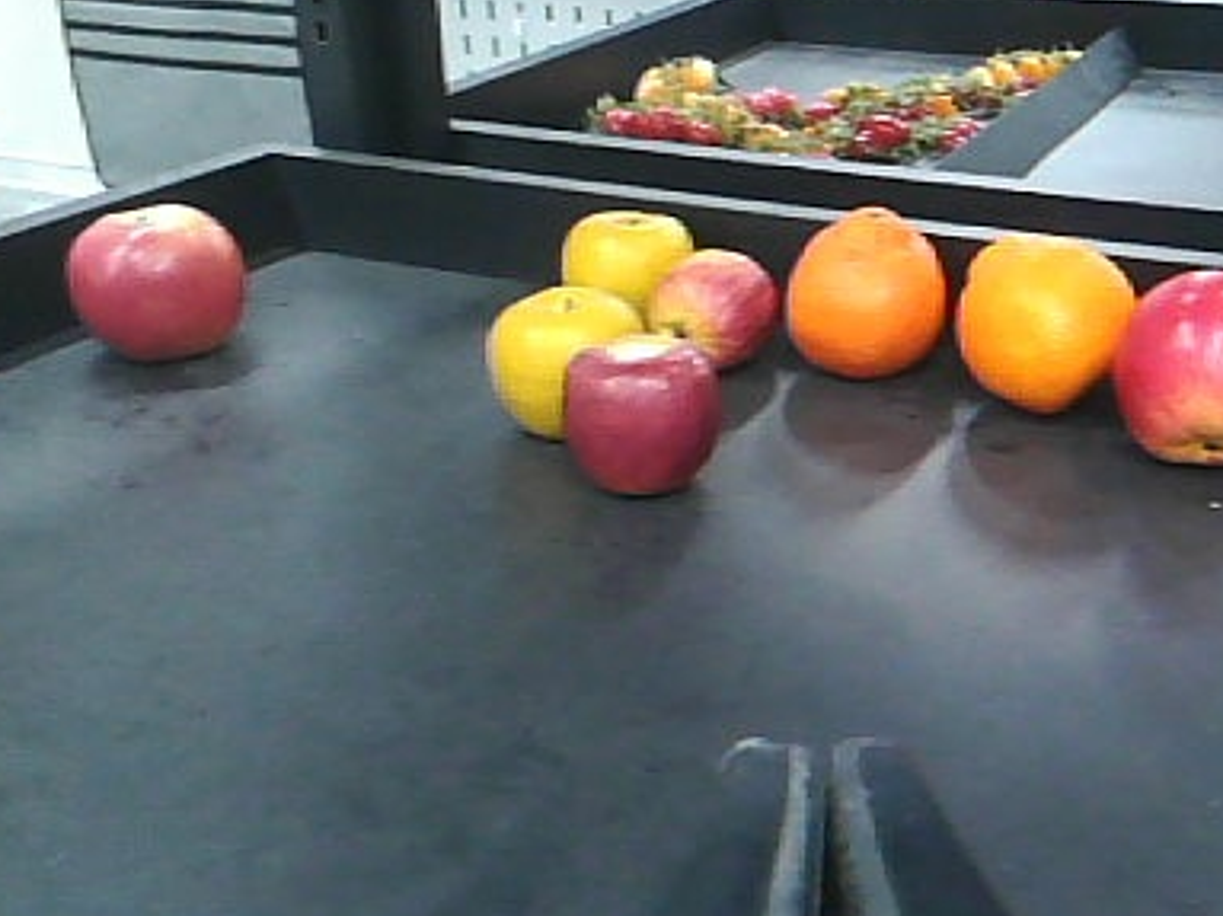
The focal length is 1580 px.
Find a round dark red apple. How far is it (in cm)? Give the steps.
Pixel: (643, 406)
Edge pixels: (643, 333), (643, 493)
Size in pixels = 493 - 333 = 160 px
Real size ≈ 7.9 cm
Depth = focal length × real size / size in pixels = 1580 × 7.9 / 160 = 78.0 cm
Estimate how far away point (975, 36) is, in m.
1.78
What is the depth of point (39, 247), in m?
0.97
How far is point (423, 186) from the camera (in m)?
1.10
